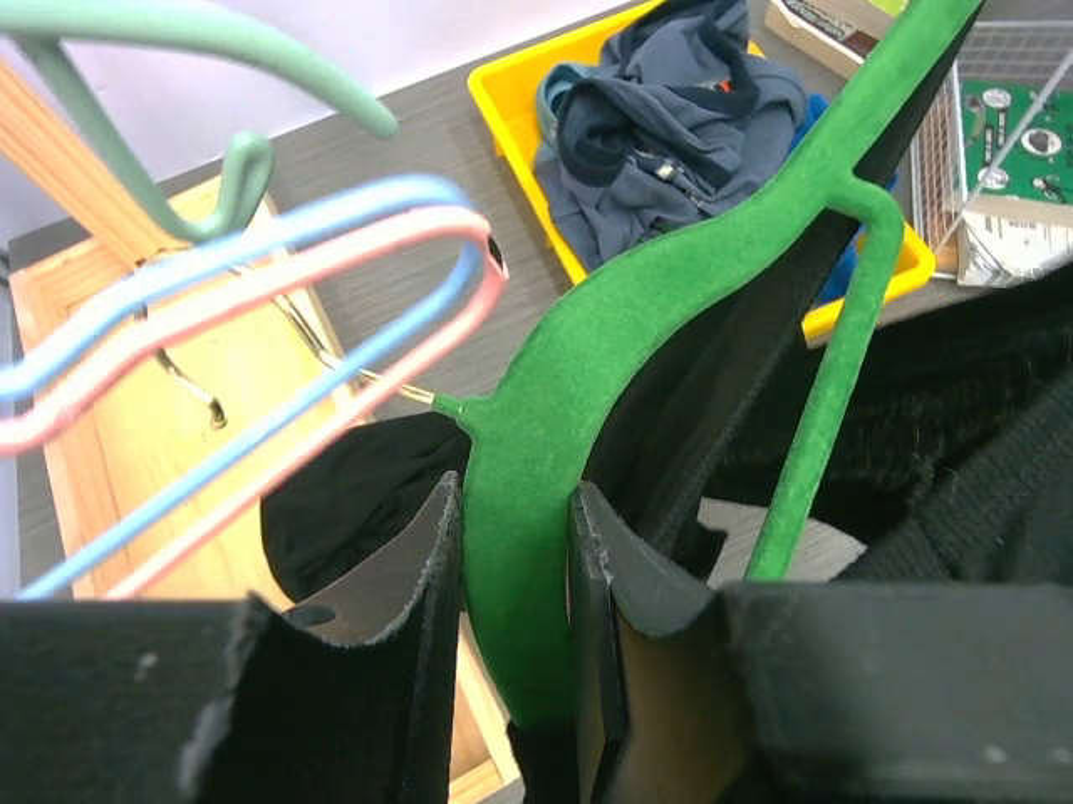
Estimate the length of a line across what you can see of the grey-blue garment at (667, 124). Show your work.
Real size ≈ 19.7 cm
Edges: (550, 206), (764, 59)
Size in pixels = √((764 − 550)² + (206 − 59)²) = 260 px
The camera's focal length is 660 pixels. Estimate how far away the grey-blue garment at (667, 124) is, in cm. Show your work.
Distance = focal length × real size / size in pixels = 660 × 19.7 / 260 = 50.0 cm
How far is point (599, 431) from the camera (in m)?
0.139
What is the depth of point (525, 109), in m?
0.642
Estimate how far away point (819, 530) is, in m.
0.465
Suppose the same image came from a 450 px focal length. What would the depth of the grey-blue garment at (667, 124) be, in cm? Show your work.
Distance = focal length × real size / size in pixels = 450 × 19.7 / 260 = 34.1 cm
